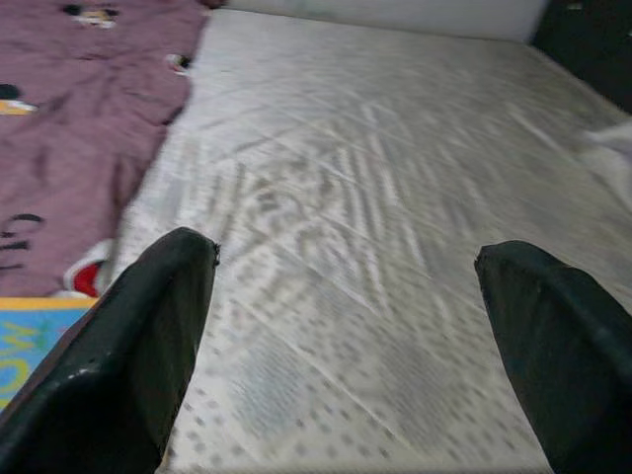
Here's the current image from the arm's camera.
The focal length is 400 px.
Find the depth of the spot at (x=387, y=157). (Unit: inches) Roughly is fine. Roughly 29 in.
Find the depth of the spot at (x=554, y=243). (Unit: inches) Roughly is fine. Roughly 24 in.
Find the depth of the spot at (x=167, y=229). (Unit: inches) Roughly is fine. Roughly 21 in.
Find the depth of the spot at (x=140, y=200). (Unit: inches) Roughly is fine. Roughly 22 in.
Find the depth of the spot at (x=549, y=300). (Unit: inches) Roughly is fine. Roughly 3 in.
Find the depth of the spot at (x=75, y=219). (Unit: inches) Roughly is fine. Roughly 19 in.
